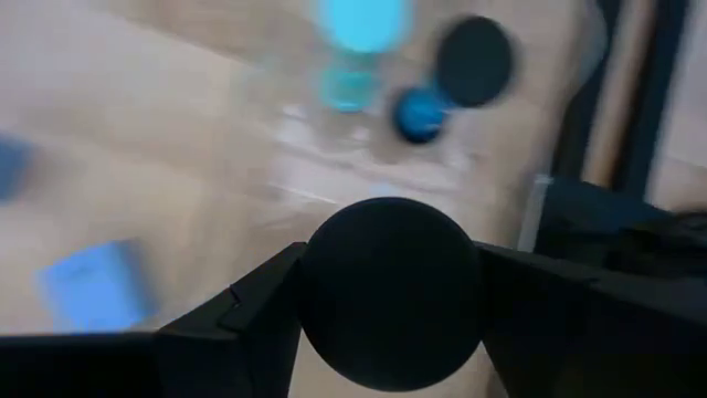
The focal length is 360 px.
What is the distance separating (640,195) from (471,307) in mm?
287

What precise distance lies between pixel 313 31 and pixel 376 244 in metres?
0.236

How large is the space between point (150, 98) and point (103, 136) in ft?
0.136

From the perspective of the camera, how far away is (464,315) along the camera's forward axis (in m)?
0.079

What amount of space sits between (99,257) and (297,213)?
4.95 inches

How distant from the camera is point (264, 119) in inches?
10.35

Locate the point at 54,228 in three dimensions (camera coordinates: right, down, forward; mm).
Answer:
(-202, 21, 242)

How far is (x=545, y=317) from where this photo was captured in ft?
0.211

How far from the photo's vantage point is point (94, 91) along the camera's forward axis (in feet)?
0.822

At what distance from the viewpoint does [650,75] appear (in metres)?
0.284

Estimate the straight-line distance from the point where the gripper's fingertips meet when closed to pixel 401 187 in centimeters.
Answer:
16.7

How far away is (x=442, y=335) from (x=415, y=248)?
0.065 ft

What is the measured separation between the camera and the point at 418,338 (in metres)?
0.079

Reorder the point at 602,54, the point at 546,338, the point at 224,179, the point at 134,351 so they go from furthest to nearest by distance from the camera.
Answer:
the point at 602,54 → the point at 224,179 → the point at 546,338 → the point at 134,351

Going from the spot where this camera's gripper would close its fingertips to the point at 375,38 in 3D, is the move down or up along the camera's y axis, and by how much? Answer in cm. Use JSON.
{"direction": "up", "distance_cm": 9.4}

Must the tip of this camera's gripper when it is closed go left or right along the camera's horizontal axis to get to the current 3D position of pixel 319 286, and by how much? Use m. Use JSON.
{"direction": "left", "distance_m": 0.018}

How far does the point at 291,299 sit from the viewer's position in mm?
84

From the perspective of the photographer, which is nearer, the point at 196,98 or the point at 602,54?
the point at 196,98

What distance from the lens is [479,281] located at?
8.0 centimetres

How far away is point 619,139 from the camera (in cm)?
29.1

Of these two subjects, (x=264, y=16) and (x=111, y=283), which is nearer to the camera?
(x=111, y=283)

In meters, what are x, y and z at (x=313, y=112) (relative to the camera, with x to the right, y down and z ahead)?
(-0.029, -0.063, 0.267)

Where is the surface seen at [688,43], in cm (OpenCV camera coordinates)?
(27.1, -12.3, 28.7)

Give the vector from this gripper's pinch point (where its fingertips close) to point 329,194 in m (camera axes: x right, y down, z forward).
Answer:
(-0.027, -0.021, 0.156)

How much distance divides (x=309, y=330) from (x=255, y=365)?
21 mm

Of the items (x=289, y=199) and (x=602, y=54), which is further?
(x=602, y=54)

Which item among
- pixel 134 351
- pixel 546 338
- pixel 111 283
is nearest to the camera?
pixel 134 351
